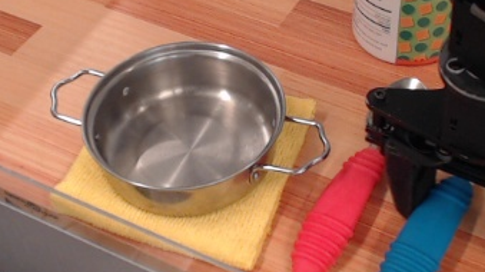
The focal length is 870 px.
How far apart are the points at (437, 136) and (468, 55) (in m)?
0.05
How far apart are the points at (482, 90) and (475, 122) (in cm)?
2.6
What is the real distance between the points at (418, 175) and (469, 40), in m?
0.10
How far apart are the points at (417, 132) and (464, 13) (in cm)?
7.5
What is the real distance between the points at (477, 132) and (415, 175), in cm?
4.9
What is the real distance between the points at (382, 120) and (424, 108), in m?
0.02
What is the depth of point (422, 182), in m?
0.41
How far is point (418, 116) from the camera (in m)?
0.38
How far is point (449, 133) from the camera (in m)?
0.36
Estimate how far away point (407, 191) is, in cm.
40.1
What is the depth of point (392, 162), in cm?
39.0
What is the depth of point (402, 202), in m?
0.41
